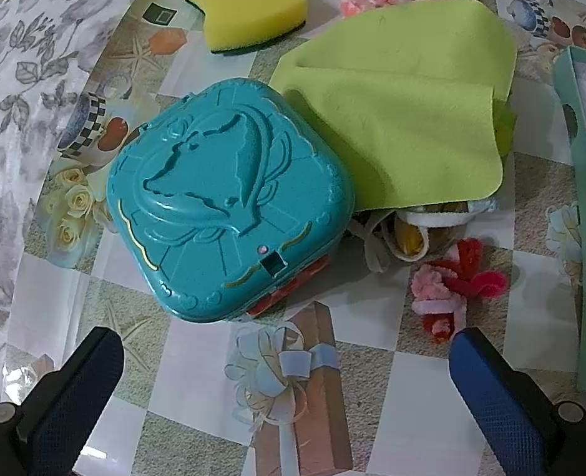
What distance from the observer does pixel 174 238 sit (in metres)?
0.126

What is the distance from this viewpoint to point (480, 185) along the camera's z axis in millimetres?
134

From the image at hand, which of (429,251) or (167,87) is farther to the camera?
(167,87)

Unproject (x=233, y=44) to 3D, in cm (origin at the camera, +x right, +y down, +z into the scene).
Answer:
(-4.1, -13.3, 23.8)

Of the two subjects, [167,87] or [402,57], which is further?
[167,87]

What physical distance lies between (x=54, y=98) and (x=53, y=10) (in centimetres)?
15.8

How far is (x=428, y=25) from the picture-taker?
141 millimetres

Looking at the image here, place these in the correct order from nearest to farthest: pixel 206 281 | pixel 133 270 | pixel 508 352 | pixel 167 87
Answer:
pixel 206 281, pixel 508 352, pixel 133 270, pixel 167 87

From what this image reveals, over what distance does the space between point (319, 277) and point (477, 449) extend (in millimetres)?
131

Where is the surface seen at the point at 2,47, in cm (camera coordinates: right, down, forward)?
(-34.0, -21.9, 31.0)

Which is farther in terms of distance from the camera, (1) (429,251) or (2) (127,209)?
(1) (429,251)

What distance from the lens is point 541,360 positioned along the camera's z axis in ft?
0.577

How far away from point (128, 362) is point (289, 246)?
14.1 cm

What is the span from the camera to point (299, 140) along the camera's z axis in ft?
0.433

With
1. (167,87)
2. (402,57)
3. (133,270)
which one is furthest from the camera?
(167,87)

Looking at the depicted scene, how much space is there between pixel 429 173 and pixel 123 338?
0.611ft

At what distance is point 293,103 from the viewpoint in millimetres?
156

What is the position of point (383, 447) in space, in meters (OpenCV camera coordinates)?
(0.046, 0.108, 0.172)

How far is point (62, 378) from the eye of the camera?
0.247ft

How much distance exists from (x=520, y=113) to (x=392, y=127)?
0.150 m

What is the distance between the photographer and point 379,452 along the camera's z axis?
17.1 centimetres

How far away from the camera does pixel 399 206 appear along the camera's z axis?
0.146m

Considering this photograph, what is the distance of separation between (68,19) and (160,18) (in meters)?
0.141
